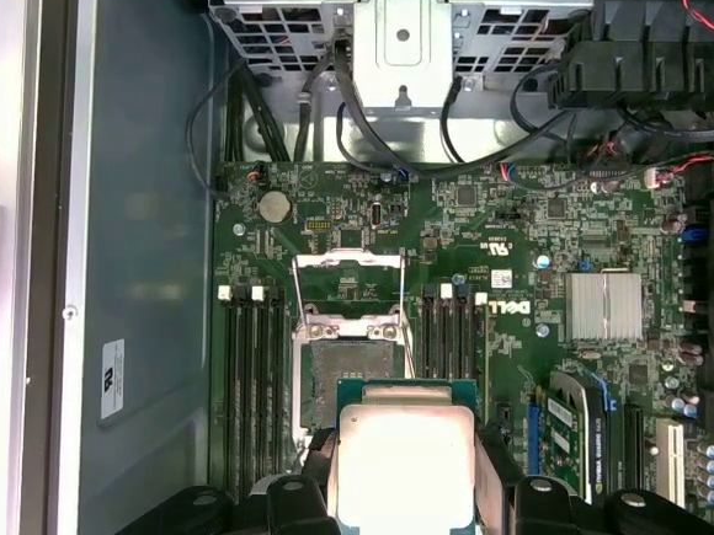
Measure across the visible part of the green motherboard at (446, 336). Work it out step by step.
Real span ≈ 29.8 cm
Edge pixels: (212, 325), (677, 348)
Span in pixels = √((677 - 212)² + (348 - 325)²) = 466 px
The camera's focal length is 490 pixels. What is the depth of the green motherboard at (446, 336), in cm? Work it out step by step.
Depth = focal length · real span / span in pixels = 490 · 29.8 / 466 = 31.3 cm
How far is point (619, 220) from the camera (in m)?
0.313
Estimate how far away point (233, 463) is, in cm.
30.7
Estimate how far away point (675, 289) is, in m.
0.312
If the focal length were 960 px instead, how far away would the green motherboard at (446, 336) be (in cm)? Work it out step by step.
Depth = focal length · real span / span in pixels = 960 · 29.8 / 466 = 61.4 cm
